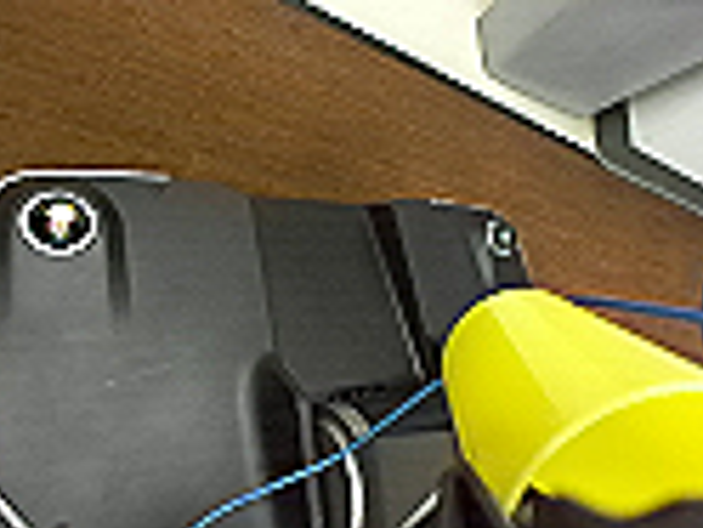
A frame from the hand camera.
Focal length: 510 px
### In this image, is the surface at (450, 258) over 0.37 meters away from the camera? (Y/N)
Y

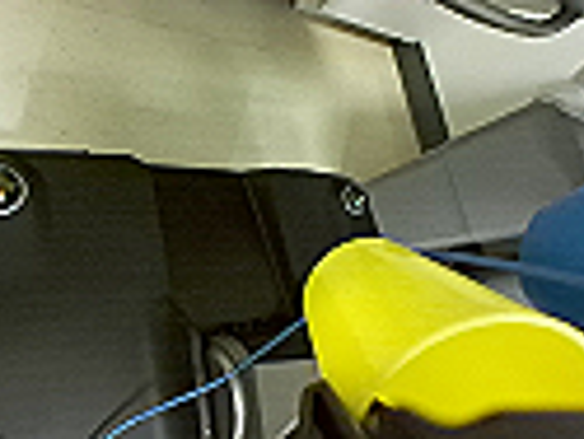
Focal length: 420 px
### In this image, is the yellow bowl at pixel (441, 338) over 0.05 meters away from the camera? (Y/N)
Y

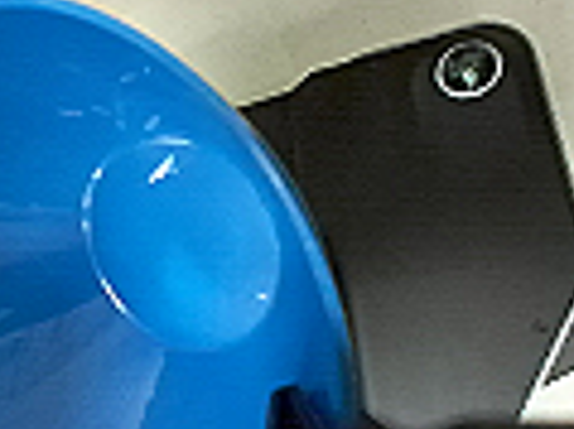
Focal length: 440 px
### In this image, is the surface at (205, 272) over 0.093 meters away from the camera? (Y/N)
Y

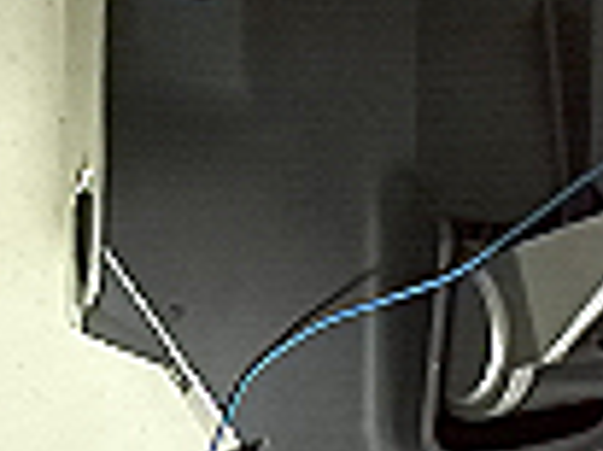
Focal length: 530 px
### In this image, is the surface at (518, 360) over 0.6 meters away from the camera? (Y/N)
N

